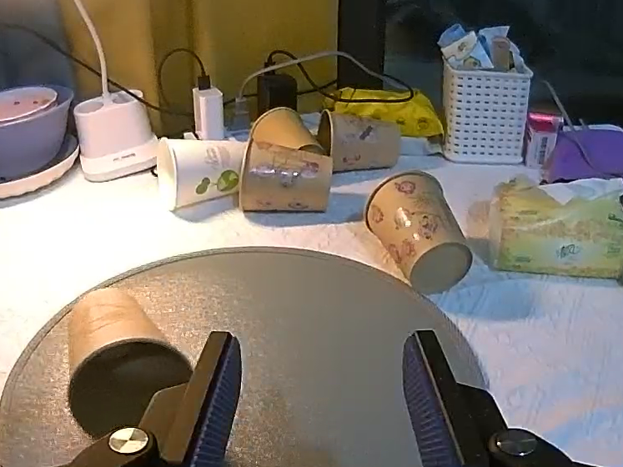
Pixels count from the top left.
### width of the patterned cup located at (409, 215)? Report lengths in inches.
2.3 in

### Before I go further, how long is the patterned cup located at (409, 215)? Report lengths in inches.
4.0 in

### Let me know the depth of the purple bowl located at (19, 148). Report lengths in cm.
50.7 cm

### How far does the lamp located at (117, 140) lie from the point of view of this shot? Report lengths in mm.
593 mm

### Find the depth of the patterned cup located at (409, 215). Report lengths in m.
0.391 m

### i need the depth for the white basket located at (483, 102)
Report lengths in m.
0.572 m

